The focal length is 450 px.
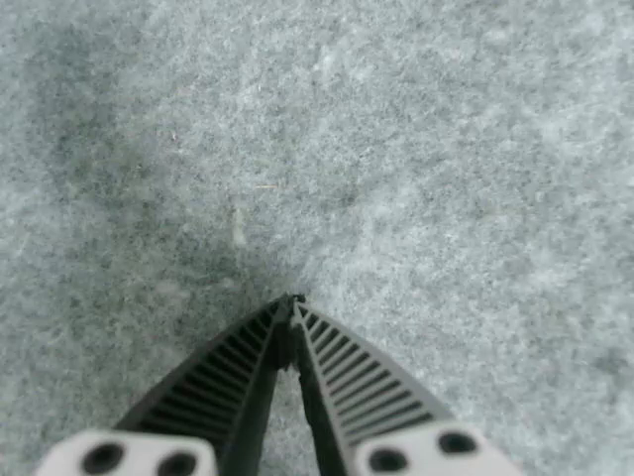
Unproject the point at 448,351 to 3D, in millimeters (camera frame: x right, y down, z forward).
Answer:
(37, 32, 129)

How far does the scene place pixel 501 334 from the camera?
12.7 centimetres

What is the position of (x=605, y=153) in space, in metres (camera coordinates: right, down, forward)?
(0.083, -0.024, 0.129)

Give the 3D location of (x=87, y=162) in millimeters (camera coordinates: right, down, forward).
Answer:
(-74, -24, 145)

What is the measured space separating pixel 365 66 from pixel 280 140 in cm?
3.4

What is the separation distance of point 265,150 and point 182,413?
8.2 cm

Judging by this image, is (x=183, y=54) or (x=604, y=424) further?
(x=183, y=54)

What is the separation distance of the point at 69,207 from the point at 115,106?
0.036 m

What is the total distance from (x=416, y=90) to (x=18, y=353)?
0.149 m

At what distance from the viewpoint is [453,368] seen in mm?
128

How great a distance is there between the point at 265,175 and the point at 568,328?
0.321ft

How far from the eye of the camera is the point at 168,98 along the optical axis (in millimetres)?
143

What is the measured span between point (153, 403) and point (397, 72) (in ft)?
0.366

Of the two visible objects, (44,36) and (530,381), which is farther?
(44,36)

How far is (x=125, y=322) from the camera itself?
0.454 ft

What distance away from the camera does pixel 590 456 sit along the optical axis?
122mm

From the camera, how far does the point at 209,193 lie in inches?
5.47

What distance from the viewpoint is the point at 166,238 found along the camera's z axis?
139 millimetres

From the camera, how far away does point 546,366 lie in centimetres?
12.5

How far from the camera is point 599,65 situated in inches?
5.18
